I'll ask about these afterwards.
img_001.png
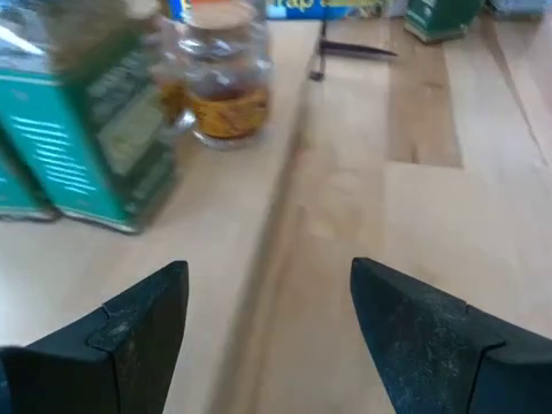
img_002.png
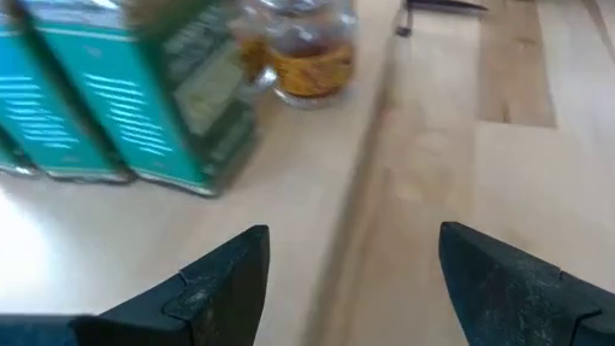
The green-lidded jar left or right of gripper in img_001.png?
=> left
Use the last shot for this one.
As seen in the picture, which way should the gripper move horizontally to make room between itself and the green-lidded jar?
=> right
